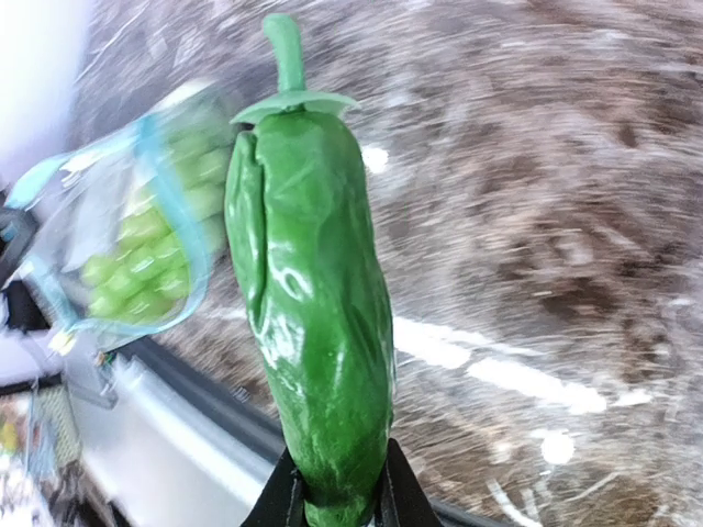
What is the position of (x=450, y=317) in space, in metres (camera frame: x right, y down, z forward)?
(0.062, 0.030, 0.204)

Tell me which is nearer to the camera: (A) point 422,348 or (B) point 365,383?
(B) point 365,383

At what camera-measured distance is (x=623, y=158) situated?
0.476ft

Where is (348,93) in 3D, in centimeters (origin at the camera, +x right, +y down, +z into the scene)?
(0.5, -11.1, 22.8)

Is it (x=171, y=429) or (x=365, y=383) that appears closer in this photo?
(x=365, y=383)

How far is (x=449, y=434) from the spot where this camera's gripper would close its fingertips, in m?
0.142

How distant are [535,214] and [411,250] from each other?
7.4cm

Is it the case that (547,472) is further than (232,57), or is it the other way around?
(232,57)

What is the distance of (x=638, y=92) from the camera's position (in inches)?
5.31

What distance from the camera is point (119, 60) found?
0.428 meters

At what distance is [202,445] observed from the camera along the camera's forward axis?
0.356m

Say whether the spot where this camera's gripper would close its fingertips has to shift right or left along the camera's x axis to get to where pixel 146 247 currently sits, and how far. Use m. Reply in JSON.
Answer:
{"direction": "left", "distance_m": 0.096}

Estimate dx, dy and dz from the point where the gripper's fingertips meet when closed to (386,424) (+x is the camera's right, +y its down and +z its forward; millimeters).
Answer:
(8, -21, -26)

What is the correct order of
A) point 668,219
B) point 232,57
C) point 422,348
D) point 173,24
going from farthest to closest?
point 173,24, point 232,57, point 422,348, point 668,219

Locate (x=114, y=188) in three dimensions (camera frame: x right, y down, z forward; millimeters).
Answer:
(-107, -36, 154)

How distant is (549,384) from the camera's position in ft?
0.571

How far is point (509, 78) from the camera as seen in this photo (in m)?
0.173

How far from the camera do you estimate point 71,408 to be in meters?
0.686

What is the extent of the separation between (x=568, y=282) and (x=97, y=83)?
67.2 centimetres

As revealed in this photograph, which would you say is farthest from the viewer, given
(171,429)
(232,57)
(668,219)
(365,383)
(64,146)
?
(64,146)

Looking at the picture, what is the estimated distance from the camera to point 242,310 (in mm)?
298

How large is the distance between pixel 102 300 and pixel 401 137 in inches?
7.66

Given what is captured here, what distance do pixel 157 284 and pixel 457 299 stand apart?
0.526ft

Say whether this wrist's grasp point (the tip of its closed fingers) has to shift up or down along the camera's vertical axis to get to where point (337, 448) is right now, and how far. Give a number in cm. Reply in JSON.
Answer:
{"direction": "up", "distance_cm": 1.8}

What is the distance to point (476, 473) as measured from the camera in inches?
7.84

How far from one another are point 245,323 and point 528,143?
24.3 cm

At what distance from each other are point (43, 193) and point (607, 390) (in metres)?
0.309
